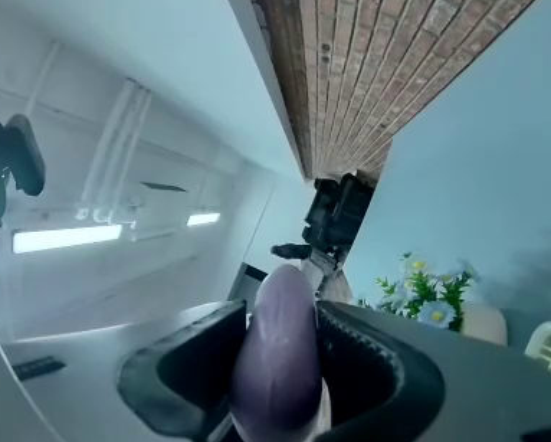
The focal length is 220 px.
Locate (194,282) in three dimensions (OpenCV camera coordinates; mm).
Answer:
(-2062, 1610, 5416)

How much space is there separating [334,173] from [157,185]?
7.945 feet

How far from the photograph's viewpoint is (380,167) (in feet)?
5.861

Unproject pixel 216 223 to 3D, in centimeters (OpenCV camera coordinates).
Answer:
(-144.1, 8.3, 525.1)

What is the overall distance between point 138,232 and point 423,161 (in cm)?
286.8

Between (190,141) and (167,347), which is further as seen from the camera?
(190,141)

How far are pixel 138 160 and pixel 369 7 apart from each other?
269.7cm

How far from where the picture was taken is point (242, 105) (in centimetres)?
121.3

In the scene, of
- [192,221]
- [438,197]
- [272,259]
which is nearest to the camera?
[438,197]

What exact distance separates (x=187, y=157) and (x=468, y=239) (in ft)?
11.342

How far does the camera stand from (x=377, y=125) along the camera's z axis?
1.048 m

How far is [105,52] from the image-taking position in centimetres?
94.0

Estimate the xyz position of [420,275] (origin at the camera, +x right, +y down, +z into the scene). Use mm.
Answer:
(146, 59, 195)

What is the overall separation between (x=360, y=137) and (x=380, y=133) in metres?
0.207

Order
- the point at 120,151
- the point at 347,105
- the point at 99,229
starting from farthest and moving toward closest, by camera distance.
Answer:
the point at 99,229
the point at 120,151
the point at 347,105

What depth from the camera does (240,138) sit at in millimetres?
2395

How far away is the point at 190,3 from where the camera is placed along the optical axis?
1.361ft

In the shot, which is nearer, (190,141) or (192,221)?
(190,141)

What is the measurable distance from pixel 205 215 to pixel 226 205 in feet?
3.663

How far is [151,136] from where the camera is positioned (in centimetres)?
229.3

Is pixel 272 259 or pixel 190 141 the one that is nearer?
pixel 190 141

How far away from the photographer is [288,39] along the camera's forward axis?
2.104ft

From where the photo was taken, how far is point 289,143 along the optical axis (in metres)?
1.763
